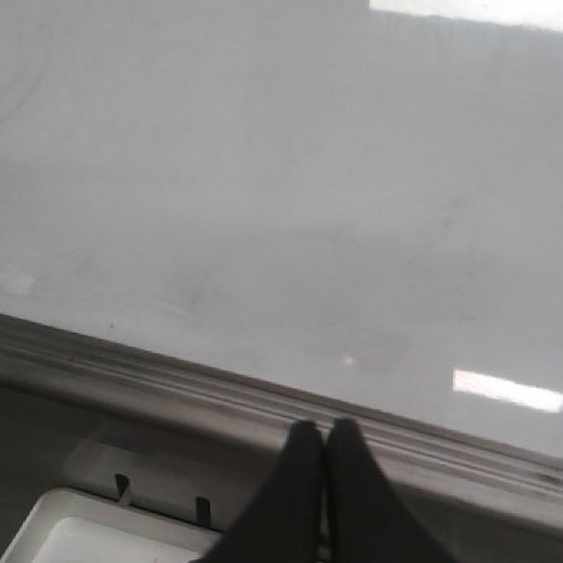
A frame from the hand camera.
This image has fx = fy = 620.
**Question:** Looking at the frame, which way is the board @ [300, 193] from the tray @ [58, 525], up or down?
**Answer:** Up.

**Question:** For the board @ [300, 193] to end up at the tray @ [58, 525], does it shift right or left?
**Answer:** Left.

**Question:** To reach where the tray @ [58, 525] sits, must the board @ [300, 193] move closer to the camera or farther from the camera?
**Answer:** Farther.

